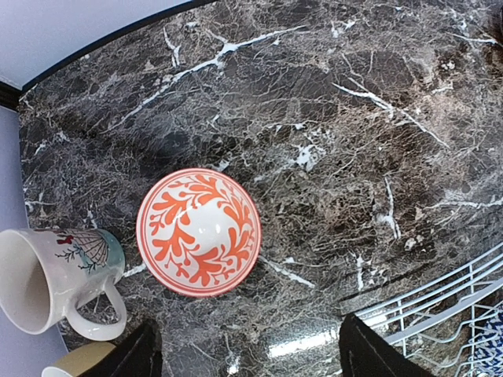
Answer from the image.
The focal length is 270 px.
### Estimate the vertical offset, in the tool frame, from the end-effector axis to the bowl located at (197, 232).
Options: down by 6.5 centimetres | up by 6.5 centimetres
down by 6.5 centimetres

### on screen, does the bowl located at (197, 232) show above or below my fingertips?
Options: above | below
above

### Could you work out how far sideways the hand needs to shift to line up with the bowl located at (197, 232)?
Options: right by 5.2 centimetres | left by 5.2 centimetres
left by 5.2 centimetres

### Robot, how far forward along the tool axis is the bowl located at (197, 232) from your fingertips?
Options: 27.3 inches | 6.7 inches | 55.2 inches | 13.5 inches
6.7 inches

